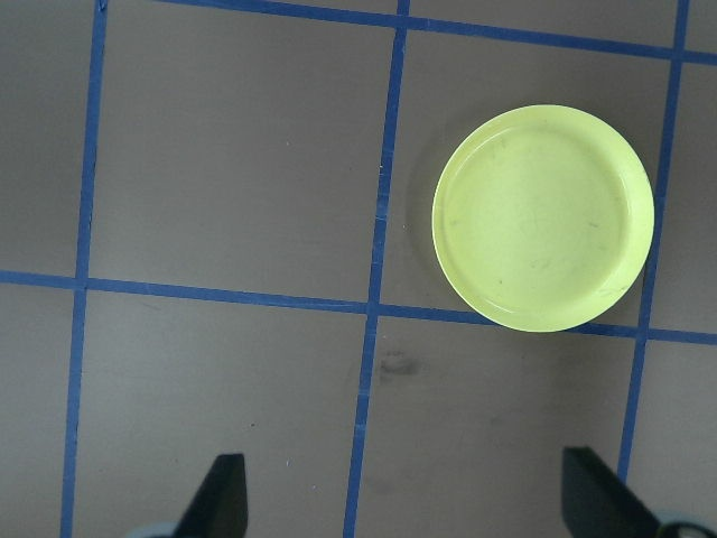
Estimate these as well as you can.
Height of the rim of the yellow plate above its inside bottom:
13 mm
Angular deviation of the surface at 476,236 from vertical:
89°
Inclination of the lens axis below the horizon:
85°
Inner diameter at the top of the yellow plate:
175 mm
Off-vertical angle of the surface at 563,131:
62°
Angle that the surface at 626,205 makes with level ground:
22°
